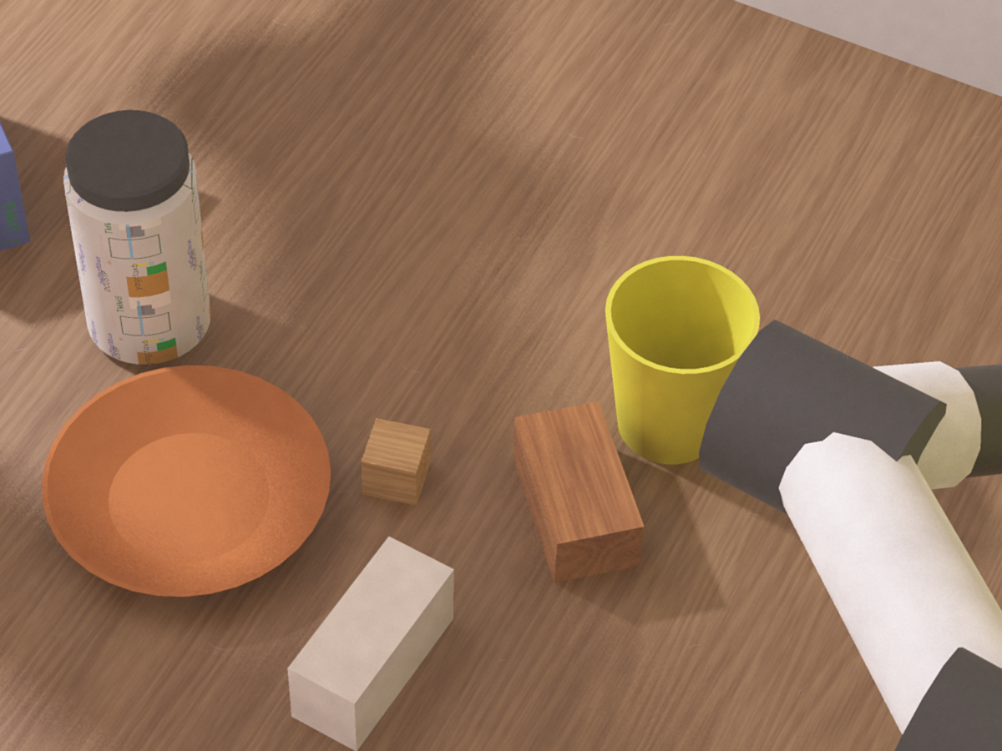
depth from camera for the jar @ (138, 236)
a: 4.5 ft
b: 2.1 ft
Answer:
a
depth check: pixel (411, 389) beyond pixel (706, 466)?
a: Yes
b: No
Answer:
a
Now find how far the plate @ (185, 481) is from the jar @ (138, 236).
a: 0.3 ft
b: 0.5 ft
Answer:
b
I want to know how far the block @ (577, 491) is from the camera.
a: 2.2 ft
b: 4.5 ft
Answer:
b
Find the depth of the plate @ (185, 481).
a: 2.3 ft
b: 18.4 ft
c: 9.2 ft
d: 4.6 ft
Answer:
d
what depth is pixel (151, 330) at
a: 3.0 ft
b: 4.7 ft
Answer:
b
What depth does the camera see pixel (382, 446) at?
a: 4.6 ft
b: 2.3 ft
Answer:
a
